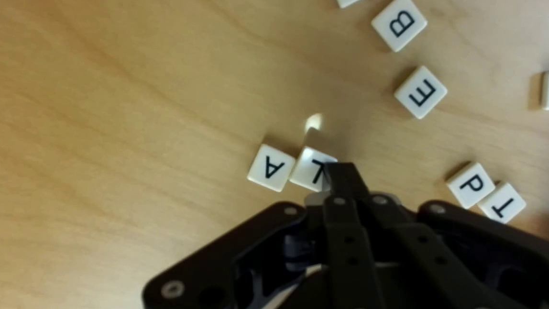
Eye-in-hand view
Operator: Width of the small white tile near (400, 22) please. Roughly is fine.
Robot: 2 cm.
Operator: If I'm looking through this camera, how far away is the small white tile near (400, 22)? Roughly is fine.
Robot: 16 cm.
